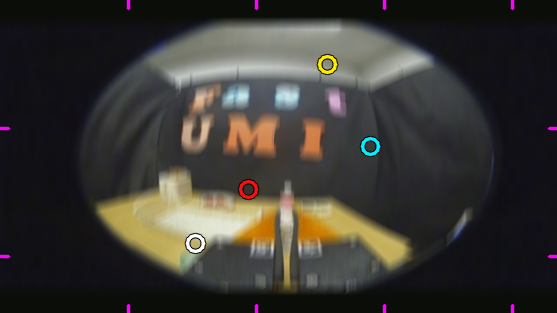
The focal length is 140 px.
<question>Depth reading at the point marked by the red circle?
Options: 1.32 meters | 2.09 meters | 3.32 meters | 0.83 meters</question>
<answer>0.83 meters</answer>
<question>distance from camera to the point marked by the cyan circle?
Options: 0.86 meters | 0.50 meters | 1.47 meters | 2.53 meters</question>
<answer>0.86 meters</answer>
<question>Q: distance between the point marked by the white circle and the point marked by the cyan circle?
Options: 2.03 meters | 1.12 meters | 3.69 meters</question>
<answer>1.12 meters</answer>
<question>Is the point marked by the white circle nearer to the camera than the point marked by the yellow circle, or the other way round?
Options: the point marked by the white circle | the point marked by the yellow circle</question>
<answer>the point marked by the white circle</answer>
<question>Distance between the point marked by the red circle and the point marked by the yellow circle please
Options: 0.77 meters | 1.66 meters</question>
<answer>1.66 meters</answer>
